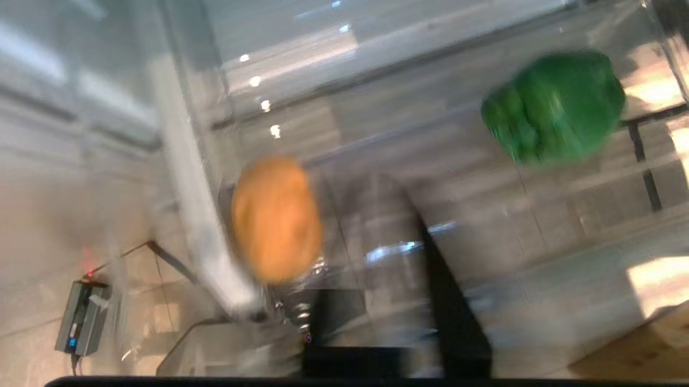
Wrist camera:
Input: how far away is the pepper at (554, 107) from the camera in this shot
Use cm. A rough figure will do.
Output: ~21 cm
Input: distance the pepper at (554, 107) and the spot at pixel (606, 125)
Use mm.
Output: ~38 mm
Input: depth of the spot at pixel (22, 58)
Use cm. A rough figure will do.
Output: ~21 cm
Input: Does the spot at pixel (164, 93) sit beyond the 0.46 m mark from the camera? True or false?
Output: false
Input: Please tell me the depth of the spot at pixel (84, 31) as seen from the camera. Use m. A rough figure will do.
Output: ~0.22 m
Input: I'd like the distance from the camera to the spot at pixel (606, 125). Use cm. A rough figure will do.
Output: ~21 cm
